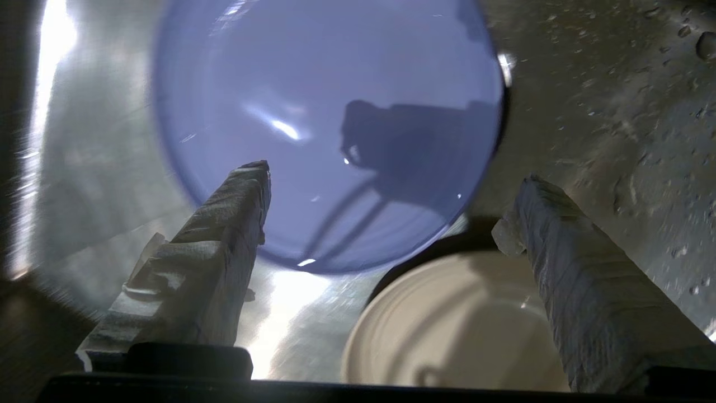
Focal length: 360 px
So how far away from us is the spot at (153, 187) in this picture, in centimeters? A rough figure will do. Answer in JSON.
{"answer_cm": 25}
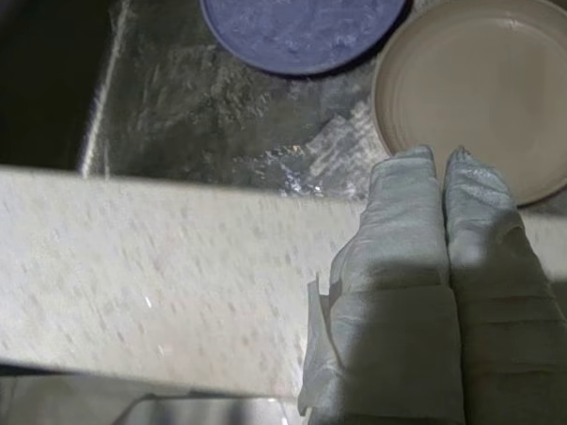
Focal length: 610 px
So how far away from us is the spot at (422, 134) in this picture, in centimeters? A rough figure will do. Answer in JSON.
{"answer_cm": 50}
